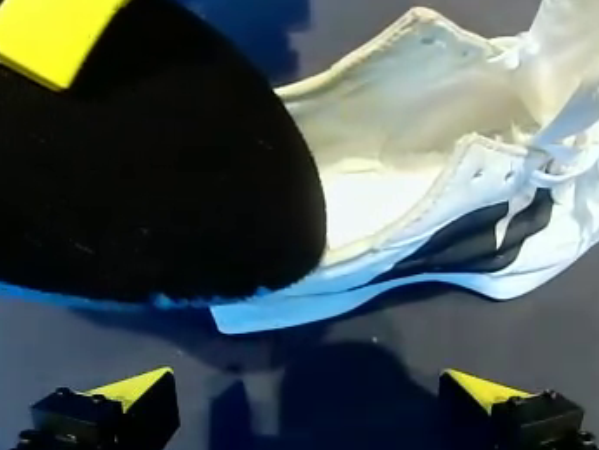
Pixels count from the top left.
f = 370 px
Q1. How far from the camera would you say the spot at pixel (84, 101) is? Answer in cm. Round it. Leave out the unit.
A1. 5

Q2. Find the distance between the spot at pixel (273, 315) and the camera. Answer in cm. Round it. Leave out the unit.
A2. 18

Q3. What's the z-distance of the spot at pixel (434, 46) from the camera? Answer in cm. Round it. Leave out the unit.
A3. 11

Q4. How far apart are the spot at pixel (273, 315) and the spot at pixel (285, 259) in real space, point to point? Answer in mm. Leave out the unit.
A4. 102

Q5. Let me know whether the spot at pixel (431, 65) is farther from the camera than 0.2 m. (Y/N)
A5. N

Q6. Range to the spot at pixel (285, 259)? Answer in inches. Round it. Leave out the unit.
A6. 3

